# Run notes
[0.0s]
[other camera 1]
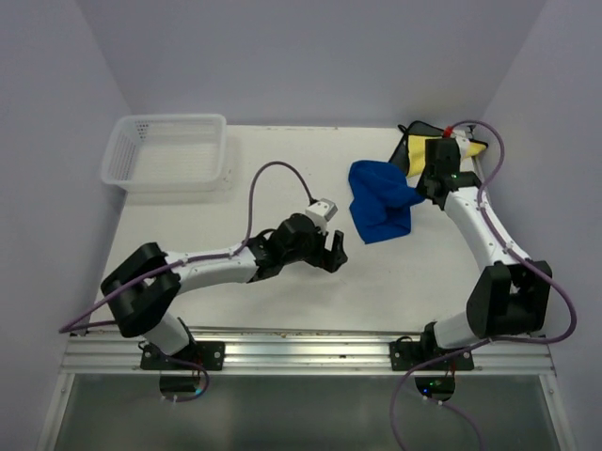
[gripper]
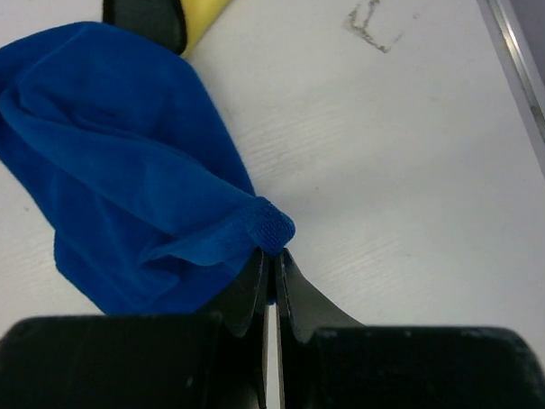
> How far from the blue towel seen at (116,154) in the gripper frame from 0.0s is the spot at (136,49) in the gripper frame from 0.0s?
about 8.2 centimetres
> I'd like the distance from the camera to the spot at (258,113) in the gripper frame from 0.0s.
about 29.6 centimetres
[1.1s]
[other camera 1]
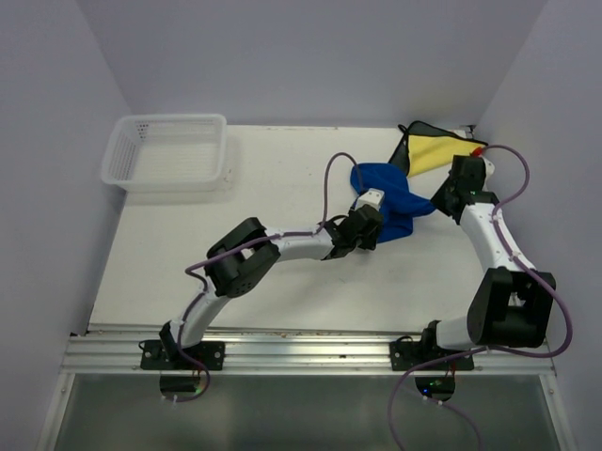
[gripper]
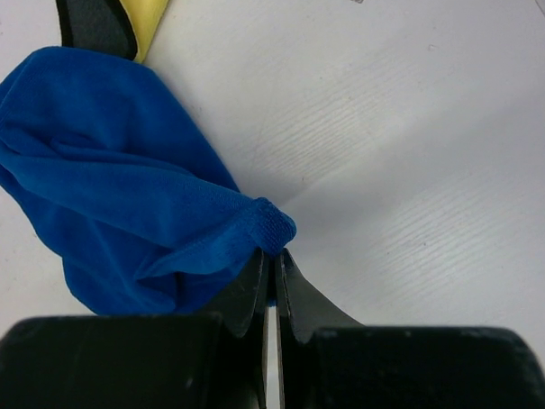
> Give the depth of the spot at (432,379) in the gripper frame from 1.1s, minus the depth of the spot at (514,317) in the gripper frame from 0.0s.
-27.4 centimetres
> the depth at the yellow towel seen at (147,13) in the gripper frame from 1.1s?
about 25.6 centimetres
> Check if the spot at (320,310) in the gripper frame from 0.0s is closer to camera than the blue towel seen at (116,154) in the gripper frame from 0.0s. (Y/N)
Y
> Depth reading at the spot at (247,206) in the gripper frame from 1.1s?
about 16.8 centimetres
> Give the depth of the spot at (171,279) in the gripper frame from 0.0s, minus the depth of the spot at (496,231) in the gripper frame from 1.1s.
4.1 centimetres
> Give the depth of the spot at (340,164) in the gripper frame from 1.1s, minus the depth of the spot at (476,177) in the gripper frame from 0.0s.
-4.3 centimetres
